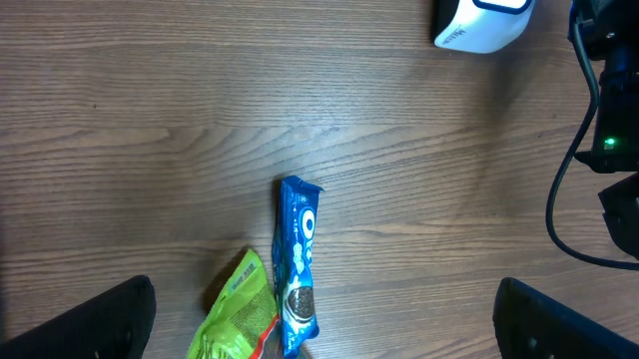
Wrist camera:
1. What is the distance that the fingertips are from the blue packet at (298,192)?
The gap is 23.7 cm.
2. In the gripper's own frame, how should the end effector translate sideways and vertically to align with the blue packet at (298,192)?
In gripper coordinates, pointing the fingers straight at the blue packet at (298,192) calls for a shift of 2.3 cm to the left and 8.5 cm down.
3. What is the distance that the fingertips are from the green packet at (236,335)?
The gap is 24.7 cm.
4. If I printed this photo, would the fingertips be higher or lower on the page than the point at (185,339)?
The fingertips are higher in the photo.
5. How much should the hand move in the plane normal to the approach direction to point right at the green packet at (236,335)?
Move the gripper 7.9 cm to the left and 19.1 cm down.
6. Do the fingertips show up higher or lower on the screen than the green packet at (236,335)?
The fingertips are higher in the shot.
